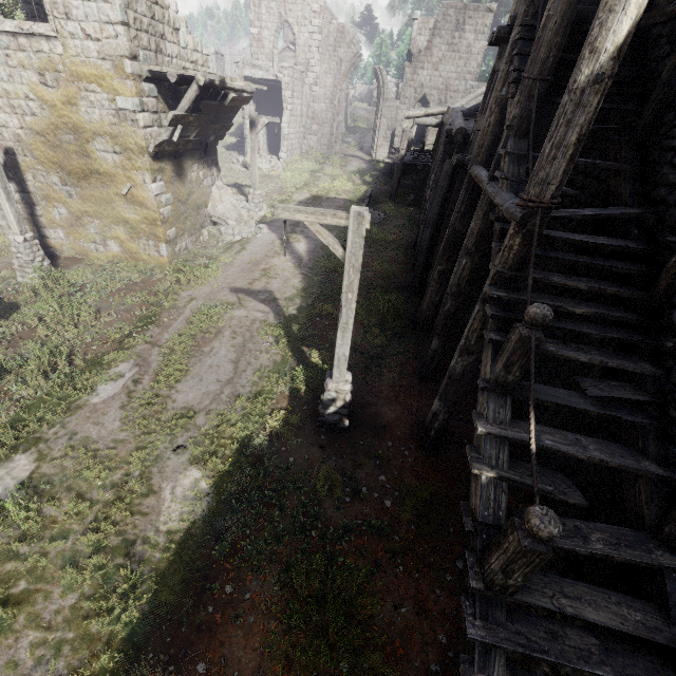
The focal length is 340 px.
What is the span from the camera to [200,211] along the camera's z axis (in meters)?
15.5

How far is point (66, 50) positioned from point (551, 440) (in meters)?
15.6

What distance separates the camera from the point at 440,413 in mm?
6859

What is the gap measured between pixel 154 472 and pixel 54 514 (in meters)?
1.55

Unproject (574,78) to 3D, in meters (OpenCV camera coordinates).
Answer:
(2.72, -2.99, 3.90)

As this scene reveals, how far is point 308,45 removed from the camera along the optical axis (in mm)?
27953

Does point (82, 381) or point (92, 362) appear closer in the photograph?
point (82, 381)

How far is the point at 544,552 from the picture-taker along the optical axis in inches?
121

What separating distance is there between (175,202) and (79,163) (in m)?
3.09

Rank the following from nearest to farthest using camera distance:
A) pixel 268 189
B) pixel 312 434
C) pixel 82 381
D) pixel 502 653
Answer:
pixel 502 653 → pixel 312 434 → pixel 82 381 → pixel 268 189

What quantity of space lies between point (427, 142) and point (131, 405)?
32484 mm

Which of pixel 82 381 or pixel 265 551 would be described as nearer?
pixel 265 551

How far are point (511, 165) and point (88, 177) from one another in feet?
44.3

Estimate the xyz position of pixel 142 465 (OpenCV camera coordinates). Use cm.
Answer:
(-380, 247, 655)

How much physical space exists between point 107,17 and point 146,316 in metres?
8.38

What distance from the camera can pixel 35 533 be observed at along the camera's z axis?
5449 millimetres

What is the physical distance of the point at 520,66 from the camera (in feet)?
20.9

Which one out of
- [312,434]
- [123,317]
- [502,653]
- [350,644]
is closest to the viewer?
[502,653]

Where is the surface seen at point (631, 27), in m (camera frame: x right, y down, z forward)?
(3.08, -3.26, 3.55)

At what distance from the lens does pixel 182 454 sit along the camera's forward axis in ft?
22.3

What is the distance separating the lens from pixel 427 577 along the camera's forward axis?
5473 millimetres

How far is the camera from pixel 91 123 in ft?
35.8
